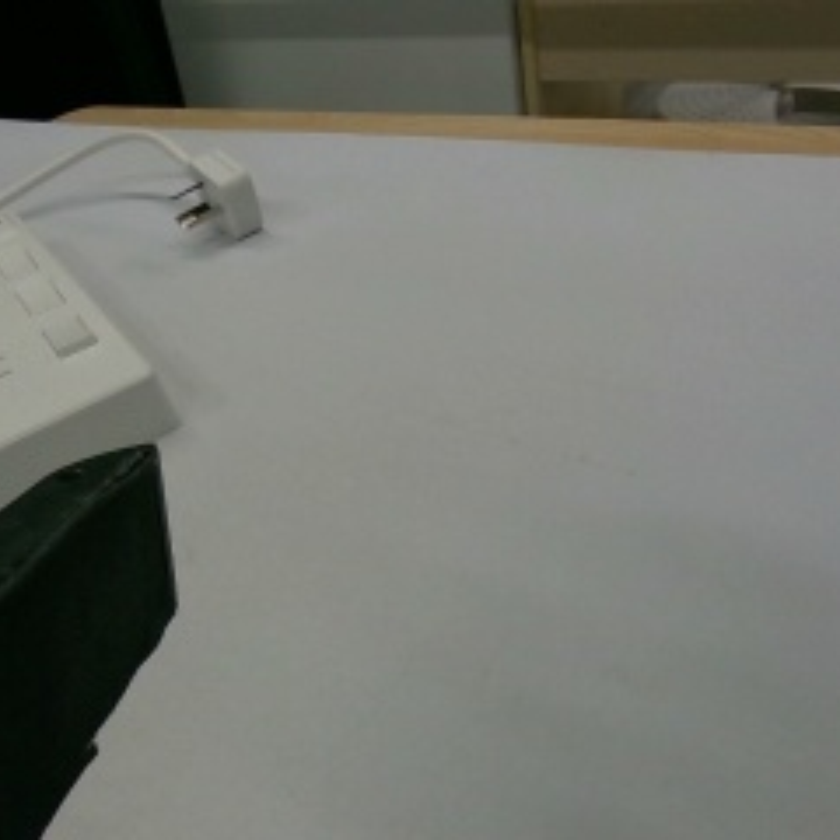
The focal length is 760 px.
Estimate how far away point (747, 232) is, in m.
0.318
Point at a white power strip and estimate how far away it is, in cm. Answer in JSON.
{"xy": [12, 390], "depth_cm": 25.4}
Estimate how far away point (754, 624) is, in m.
0.176
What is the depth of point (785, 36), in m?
1.272
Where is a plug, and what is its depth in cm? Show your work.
Pixel: (229, 204)
Edges: (218, 226), (228, 157)
Size in the image = sqrt((228 - 218)^2 + (226 - 157)^2) = 70 px
Physical size ≈ 3.4 cm
Depth = focal length * physical size / size in the image = 760 * 3.4 / 70 = 36.9 cm
